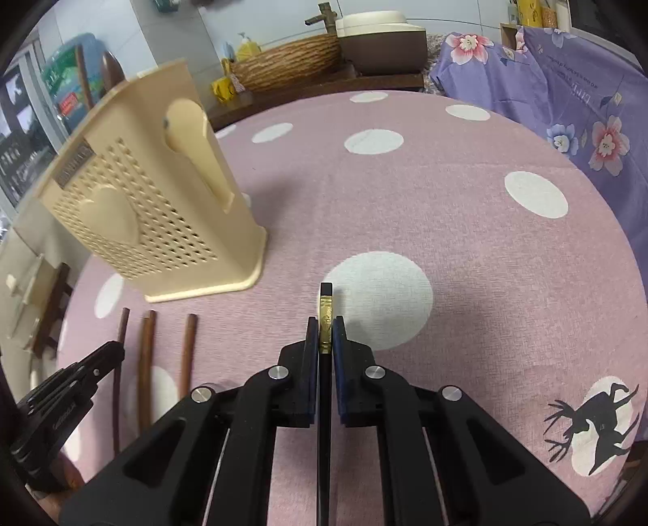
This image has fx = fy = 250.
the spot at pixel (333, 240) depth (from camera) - 185 millimetres.
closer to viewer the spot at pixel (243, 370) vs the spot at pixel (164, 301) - The spot at pixel (243, 370).
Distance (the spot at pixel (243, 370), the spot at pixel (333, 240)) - 111 millimetres.
